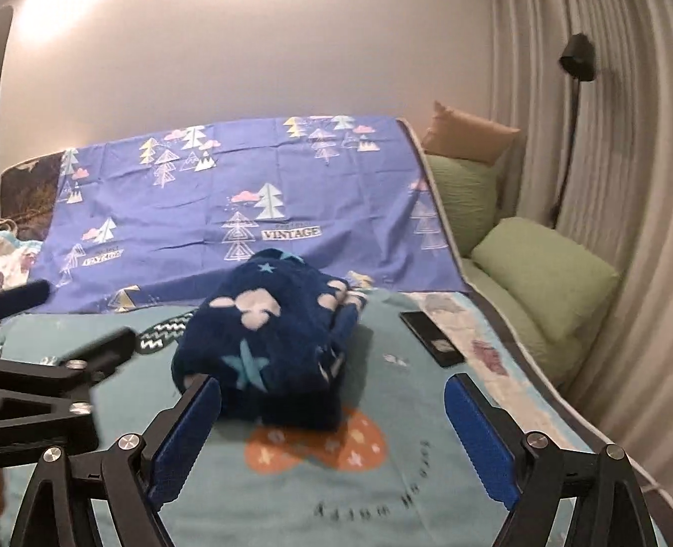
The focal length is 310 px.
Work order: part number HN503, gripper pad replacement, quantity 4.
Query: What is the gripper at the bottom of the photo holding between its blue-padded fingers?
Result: The gripper isn't holding anything, as its fingers are open.
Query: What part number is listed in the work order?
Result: The part number listed is HN503.
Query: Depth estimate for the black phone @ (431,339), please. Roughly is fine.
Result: 55cm
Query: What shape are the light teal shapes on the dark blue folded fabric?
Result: Five-pointed stars
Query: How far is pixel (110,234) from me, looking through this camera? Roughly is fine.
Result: 78cm
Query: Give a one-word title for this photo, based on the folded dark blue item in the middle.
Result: Blanket
